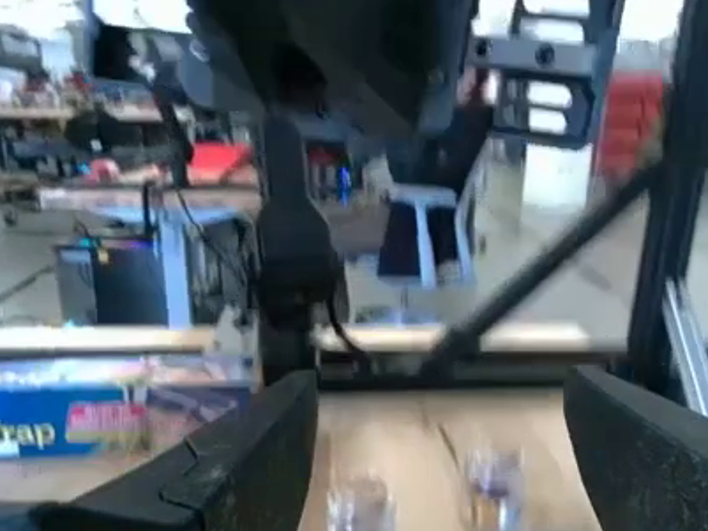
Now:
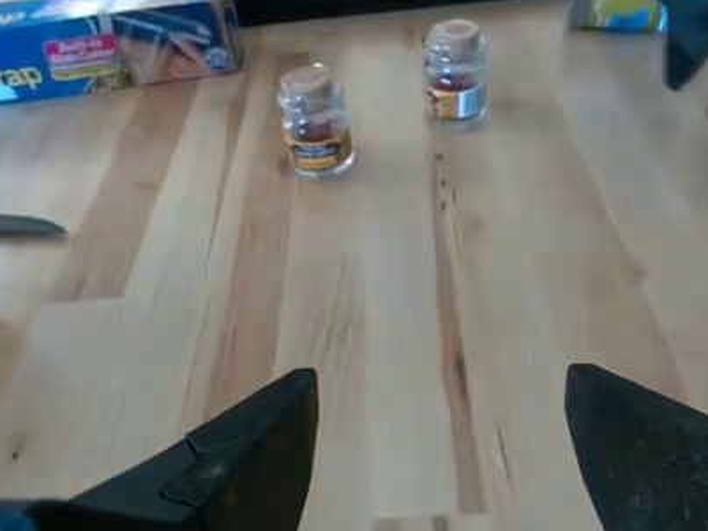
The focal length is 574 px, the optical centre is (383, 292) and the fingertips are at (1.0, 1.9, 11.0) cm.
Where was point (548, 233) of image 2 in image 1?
out of view
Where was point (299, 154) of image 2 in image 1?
out of view
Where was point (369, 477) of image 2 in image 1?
out of view
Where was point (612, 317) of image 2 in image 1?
out of view
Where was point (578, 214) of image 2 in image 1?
out of view
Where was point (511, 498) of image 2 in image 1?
out of view
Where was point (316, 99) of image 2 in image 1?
[370, 513]
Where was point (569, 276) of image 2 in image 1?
out of view
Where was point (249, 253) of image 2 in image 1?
out of view
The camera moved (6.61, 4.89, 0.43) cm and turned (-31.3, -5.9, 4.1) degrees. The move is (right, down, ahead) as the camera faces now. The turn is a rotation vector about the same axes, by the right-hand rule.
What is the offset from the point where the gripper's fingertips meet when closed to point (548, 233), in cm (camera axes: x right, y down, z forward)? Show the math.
In image 1: out of view, so can't triangulate
Depth ≈ 30.6 cm
Right of the camera = (x - centre x) · depth / focal length = (548 - 383) · 30.6 / 574 = 8.8 cm
Down from the camera = (y - centre y) · depth / focal length = (233 - 292) · 30.6 / 574 = -3.1 cm
From the fingertips = (right, down, depth) - fingertips = (8.8, -3.1, 30.6) - (1.0, 1.9, 11.0) = (7.8, -5.0, 19.6) cm
Is that point where the fingertips would close? no
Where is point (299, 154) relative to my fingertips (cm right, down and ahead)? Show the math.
In image 1: out of view, so can't triangulate
Depth ≈ 34.3 cm
Right of the camera = (x - centre x) · depth / focal length = (299 - 383) · 34.3 / 574 = -5.0 cm
Down from the camera = (y - centre y) · depth / focal length = (154 - 292) · 34.3 / 574 = -8.2 cm
From the fingertips = (right, down, depth) - fingertips = (-5.0, -8.2, 34.3) - (1.0, 1.9, 11.0) = (-6.0, -10.1, 23.3) cm
Is that point where the fingertips would close? no
